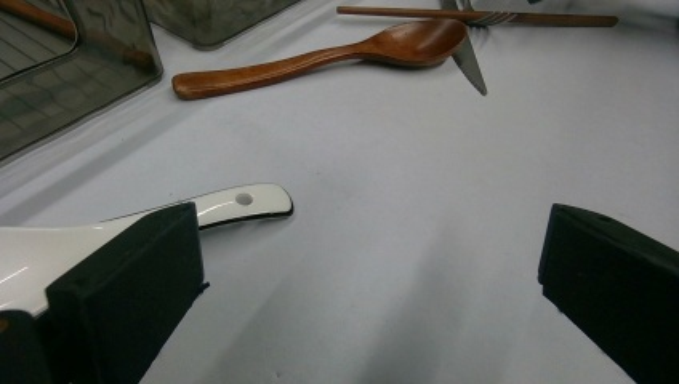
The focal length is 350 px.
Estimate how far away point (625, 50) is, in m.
0.28
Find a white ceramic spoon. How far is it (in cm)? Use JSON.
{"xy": [40, 252], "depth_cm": 11.3}
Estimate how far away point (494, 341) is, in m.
0.12
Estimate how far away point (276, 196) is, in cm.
14.3
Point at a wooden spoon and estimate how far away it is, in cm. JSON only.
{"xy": [413, 44], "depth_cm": 21.3}
